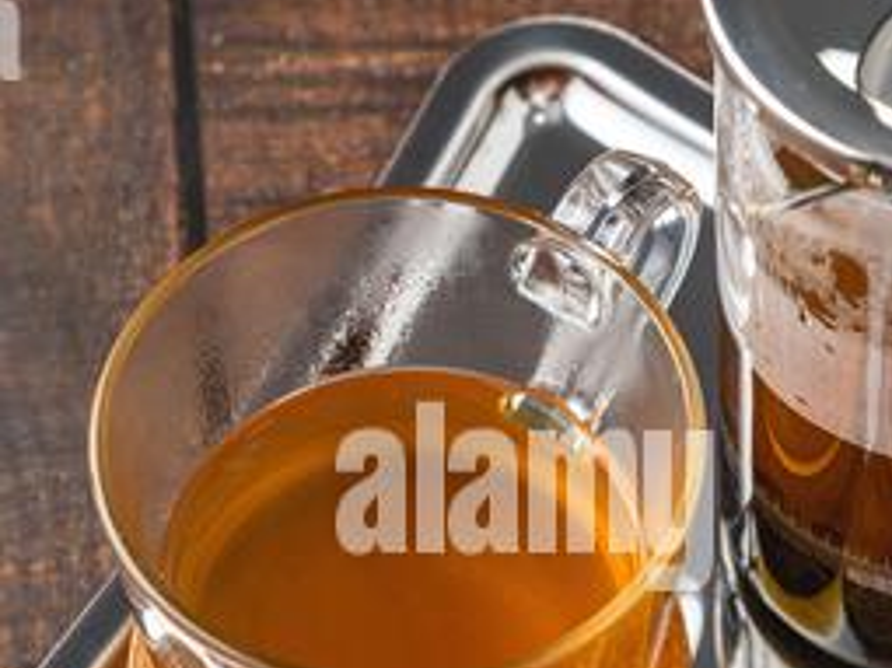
Input: What's the camera depth reading for the glass cup handle, in cm? Tell me briefly.
Output: 80.4 centimeters.
Input: Can you tell how far the glass teacup is from the camera, in cm? Tell me briefly.
Output: It's roughly 83.4 centimeters from the lens.
Input: What's the distance from my viewpoint to the surface at (295, 603), in cm? Tell me briefly.
Output: Roughly 79.9 centimeters from the viewpoint.
Input: What is the distance between the glass teacup @ (407, 323) and the surface at (187, 400), measured point to point, in cm? Tell me briefly.
Output: Best guess: 4.5 centimeters.
